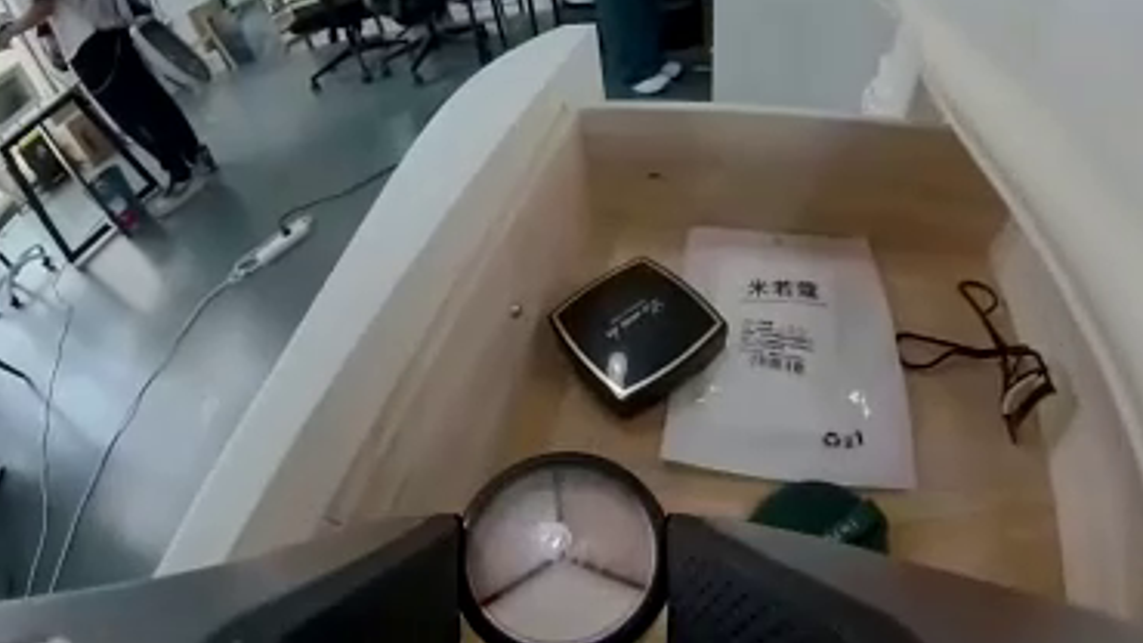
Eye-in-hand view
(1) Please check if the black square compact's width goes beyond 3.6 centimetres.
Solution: yep
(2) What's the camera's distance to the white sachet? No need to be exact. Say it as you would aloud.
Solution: twenty-one centimetres
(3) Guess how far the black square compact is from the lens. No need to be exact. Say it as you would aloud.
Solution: twenty-two centimetres
